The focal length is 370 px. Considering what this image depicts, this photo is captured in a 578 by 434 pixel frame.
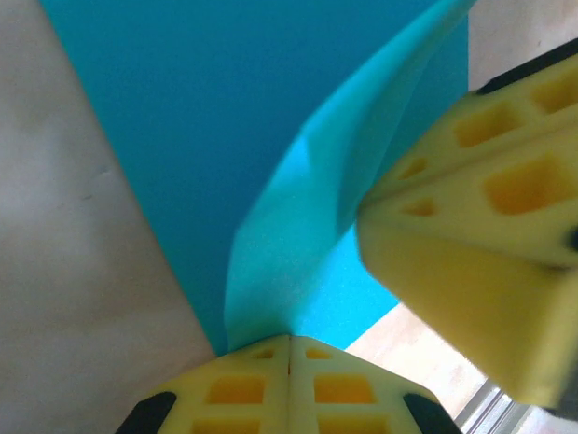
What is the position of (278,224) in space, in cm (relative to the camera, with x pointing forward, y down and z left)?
(7.5, 0.2, 0.2)

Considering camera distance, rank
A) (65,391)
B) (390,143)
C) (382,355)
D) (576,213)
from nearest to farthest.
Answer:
(576,213), (65,391), (390,143), (382,355)

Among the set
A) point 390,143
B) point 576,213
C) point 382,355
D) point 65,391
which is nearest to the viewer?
point 576,213

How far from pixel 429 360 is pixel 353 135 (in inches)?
4.30

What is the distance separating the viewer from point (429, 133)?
75mm

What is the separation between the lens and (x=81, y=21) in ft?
0.164

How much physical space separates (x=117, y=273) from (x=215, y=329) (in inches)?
0.98

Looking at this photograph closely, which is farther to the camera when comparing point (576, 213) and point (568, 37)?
point (568, 37)

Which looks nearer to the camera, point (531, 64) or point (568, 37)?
point (531, 64)

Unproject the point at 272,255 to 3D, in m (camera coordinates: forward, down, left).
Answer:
(0.077, 0.008, 0.003)

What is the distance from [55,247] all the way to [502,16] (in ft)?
0.426

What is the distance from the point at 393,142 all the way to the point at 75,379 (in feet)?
0.279

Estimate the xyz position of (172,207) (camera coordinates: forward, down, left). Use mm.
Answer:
(64, -2, 20)

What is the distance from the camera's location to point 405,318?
0.410 feet

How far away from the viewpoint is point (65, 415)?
65mm

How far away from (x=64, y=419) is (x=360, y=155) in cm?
7.6

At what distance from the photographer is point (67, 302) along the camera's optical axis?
0.060 m

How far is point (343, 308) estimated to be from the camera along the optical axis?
0.097m

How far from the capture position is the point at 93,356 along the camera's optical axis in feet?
0.212

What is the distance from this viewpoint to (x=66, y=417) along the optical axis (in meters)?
0.065

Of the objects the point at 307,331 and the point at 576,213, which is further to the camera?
the point at 307,331

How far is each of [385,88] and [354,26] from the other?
1.4 cm

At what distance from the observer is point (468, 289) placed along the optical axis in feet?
0.174
